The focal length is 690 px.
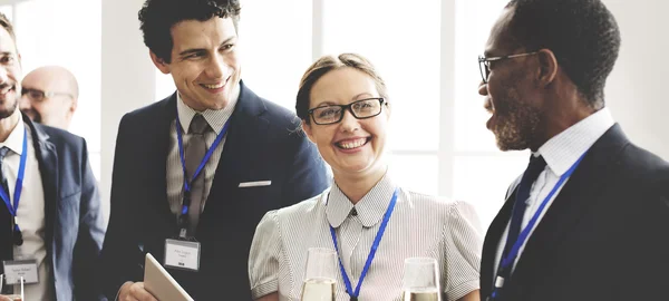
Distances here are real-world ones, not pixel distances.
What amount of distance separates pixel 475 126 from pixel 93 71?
10.5 feet

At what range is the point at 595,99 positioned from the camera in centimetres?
136

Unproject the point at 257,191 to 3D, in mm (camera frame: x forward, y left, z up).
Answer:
(2506, 283, -149)

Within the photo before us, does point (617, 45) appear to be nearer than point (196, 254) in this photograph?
Yes

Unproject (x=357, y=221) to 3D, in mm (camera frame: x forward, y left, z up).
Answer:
(2012, -67, -208)

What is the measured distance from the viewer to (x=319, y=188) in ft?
8.15

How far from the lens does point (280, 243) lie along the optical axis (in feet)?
6.91

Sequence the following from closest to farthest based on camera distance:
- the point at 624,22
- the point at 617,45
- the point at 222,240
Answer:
1. the point at 617,45
2. the point at 222,240
3. the point at 624,22

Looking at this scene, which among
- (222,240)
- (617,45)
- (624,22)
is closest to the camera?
(617,45)

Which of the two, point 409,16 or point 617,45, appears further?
point 409,16

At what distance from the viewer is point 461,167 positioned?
4.05m

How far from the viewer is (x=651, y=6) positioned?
3.03 m

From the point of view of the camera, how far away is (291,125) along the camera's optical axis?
257 centimetres

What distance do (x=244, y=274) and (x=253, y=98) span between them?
2.22 ft

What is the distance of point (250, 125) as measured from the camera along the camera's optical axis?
257cm

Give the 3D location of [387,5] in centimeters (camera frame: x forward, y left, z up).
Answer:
(436, -34, 92)

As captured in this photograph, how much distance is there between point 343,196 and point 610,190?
0.92m

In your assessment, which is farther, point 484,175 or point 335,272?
point 484,175

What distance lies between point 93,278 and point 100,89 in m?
2.24

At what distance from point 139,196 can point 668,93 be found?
2.28 m

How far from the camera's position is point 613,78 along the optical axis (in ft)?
10.3

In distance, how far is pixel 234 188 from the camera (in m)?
2.50

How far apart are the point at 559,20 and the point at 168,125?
1.78m
